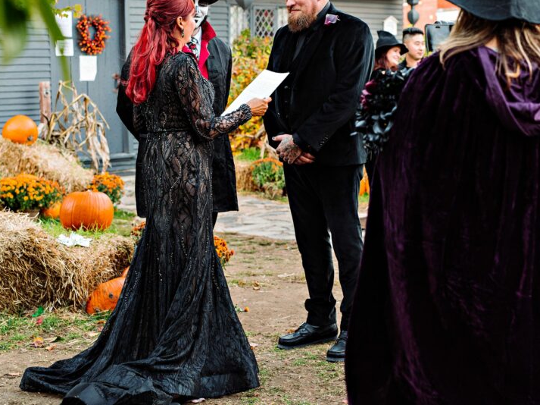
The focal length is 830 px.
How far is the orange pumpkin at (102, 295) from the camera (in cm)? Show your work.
Endpoints: (87, 313), (125, 276)
True size ≈ 36.7 cm
Size in the image = √((125 − 87)² + (313 − 276)²) = 53 px
Depth = focal length × true size ÷ size in the image = 830 × 36.7 ÷ 53 = 574.7 cm
